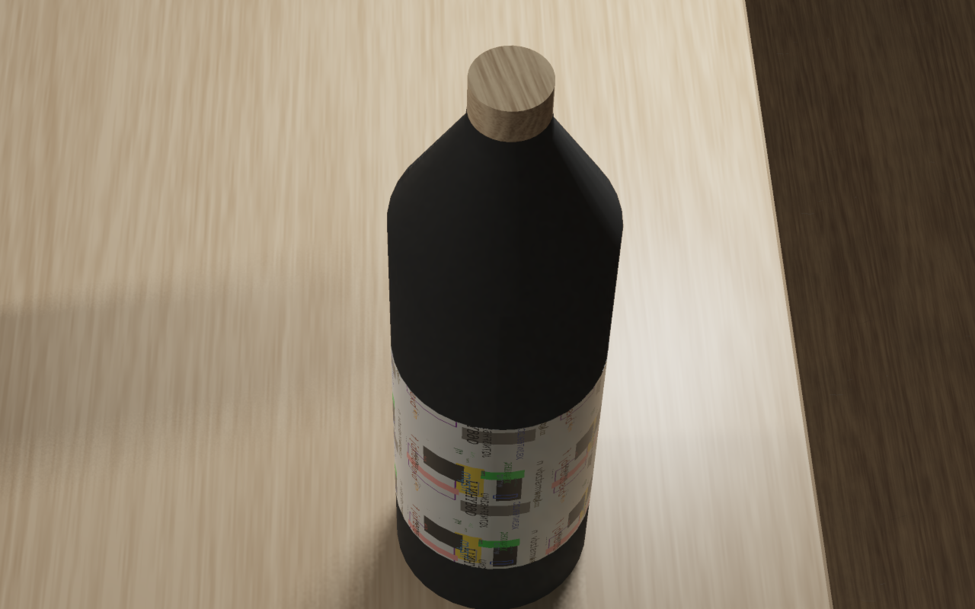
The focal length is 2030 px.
Of the two, the bottle @ column 500, row 340 and the spot at column 397, row 479, the one nearest the camera is the bottle @ column 500, row 340.
From the viewpoint of this photo, the spot at column 228, row 221 is 41.1 inches away.
The camera sees the spot at column 891, row 469 at a depth of 76.4 inches.
Judging by eye, the spot at column 511, row 102 is 26.9 inches from the camera.
